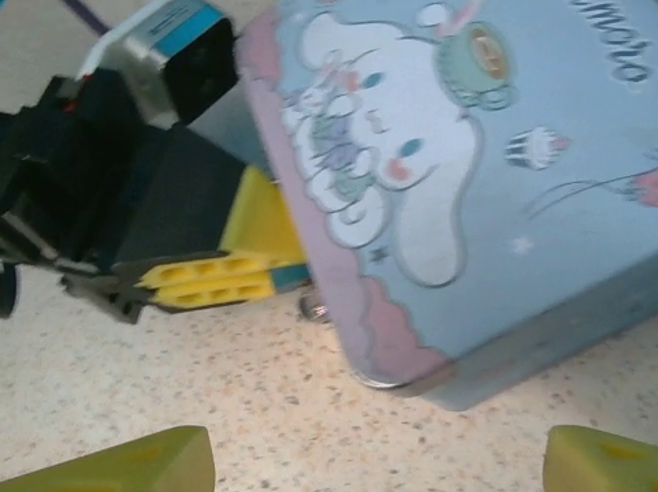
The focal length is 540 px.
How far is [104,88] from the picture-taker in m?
0.19

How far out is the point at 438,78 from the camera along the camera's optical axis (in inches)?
7.05

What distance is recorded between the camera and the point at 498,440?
0.637ft

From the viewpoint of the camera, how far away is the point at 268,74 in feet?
0.72

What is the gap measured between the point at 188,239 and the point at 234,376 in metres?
0.10

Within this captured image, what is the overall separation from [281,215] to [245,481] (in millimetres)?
122

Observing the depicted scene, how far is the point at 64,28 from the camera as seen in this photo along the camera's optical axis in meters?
0.49

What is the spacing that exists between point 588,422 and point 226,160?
0.528 feet

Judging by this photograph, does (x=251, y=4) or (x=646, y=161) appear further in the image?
(x=251, y=4)

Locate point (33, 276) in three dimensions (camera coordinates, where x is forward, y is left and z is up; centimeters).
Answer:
(36.4, 19.3, -2.0)

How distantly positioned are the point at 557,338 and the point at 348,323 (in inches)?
2.63

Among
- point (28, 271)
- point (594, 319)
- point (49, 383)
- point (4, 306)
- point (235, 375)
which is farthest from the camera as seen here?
point (28, 271)

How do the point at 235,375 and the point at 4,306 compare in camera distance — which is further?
the point at 235,375

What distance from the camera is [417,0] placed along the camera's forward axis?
0.20 meters

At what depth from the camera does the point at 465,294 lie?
0.486ft

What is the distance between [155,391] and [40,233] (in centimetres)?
12.4

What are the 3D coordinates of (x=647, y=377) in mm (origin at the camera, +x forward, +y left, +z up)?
(179, -112, -47)

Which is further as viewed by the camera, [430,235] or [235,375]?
[235,375]

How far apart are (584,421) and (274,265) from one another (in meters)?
0.13

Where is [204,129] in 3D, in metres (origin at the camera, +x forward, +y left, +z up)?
(0.344, 0.077, 0.073)

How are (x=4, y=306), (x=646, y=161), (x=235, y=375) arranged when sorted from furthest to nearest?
(x=235, y=375) > (x=4, y=306) > (x=646, y=161)

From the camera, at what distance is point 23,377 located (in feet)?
1.08

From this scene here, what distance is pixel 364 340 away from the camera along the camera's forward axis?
0.16 meters
